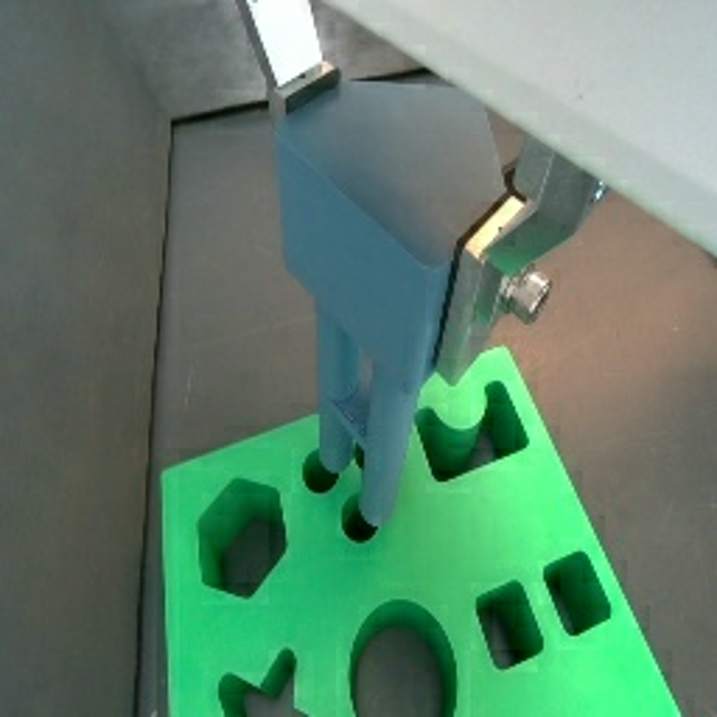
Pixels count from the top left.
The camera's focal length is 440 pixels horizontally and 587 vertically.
Nearer to camera: point (421,29), or point (82,404)? Answer in a sentence.
Weighing point (421,29) against point (82,404) for camera distance, the nearer is point (421,29).
distance from camera to point (483,295)? Give it in cm. Answer in a sentence.
Seen from the camera, point (483,295) lies at a depth of 12.2 cm.
Estimate the distance from the camera to point (65,455). Give it in cm. Answer in a sentence.
Point (65,455) sits 27.5 cm from the camera.
